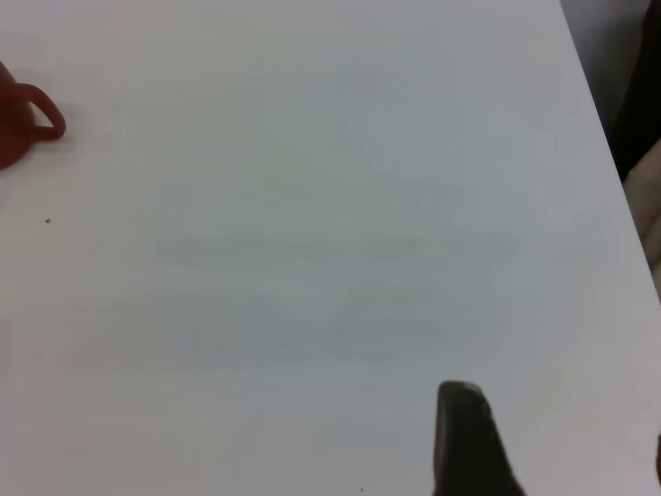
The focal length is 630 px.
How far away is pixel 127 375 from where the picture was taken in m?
0.450

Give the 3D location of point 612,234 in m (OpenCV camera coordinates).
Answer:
(0.229, -0.015, 0.503)

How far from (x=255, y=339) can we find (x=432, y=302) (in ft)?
0.444

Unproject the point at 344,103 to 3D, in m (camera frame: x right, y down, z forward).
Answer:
(0.018, -0.138, 0.580)

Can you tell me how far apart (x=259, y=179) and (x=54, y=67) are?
246mm

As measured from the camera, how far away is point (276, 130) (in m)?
0.565

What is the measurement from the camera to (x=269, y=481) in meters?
0.411

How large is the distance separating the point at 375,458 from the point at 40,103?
0.380 metres

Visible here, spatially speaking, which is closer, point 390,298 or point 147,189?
point 390,298

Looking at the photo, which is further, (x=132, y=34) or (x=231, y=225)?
(x=132, y=34)

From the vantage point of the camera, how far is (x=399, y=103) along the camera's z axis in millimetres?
579

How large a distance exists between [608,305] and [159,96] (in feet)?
1.397

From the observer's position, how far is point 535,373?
44.5 centimetres

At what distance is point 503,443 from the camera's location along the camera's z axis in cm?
42.0

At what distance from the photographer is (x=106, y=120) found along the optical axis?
575mm

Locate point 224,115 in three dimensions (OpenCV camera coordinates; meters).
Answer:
(-0.092, -0.126, 0.576)

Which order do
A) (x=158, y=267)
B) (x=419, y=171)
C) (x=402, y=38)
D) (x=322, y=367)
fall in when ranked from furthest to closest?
(x=402, y=38) > (x=419, y=171) > (x=158, y=267) > (x=322, y=367)

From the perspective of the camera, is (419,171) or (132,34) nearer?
(419,171)

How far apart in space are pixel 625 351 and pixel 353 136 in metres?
0.278

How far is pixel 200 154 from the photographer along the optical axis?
55.3 cm

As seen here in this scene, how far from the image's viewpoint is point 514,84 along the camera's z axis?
0.588 meters

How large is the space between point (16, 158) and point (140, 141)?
0.340 feet

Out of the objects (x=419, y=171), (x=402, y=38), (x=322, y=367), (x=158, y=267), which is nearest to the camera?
(x=322, y=367)
